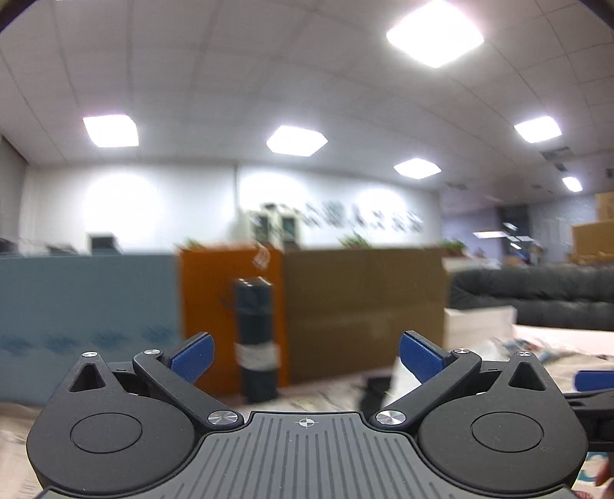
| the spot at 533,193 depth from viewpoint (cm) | 477 |
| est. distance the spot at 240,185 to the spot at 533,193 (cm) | 607 |
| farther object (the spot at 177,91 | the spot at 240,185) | spot at 240,185 |
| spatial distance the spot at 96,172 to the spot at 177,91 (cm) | 215 |
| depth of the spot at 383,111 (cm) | 278 |
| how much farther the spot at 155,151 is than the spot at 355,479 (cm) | 327 |
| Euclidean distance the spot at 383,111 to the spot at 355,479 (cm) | 335 |
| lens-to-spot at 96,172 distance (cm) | 318 |
